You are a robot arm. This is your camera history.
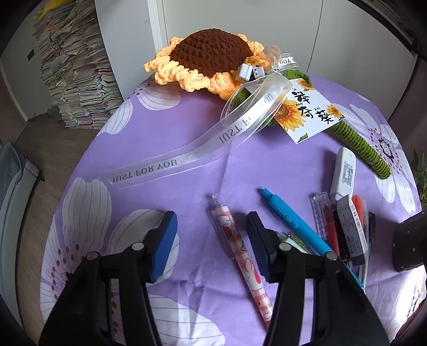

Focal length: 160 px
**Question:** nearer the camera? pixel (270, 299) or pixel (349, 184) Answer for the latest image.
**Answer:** pixel (270, 299)

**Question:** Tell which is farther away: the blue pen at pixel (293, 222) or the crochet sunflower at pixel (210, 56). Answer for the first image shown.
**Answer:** crochet sunflower

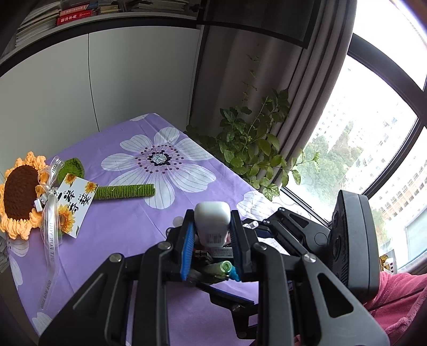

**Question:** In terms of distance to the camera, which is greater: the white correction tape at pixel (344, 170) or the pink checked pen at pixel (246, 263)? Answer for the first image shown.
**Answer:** white correction tape

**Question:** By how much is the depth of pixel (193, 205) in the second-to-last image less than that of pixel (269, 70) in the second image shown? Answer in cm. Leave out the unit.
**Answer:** 43.6

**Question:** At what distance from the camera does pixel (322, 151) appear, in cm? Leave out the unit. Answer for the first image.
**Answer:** 16.1

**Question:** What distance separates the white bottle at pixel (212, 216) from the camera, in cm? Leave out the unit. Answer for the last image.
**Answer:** 10.6

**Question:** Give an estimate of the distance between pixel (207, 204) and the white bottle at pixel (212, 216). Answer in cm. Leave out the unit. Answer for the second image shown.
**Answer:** 0.9

